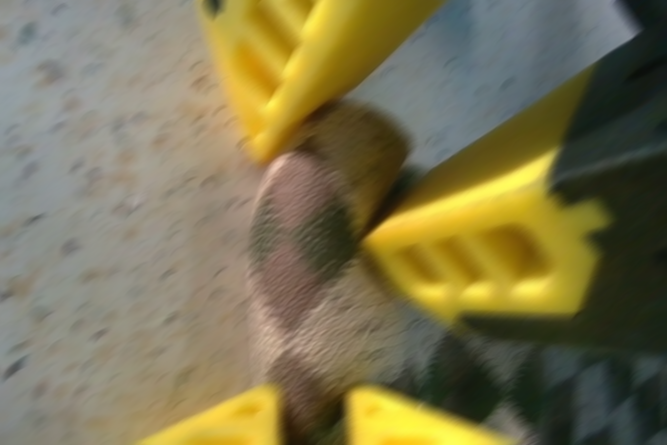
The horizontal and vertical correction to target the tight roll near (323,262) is 0.1 cm to the right and 3.1 cm up.
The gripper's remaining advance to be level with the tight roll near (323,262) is 0.7 cm.
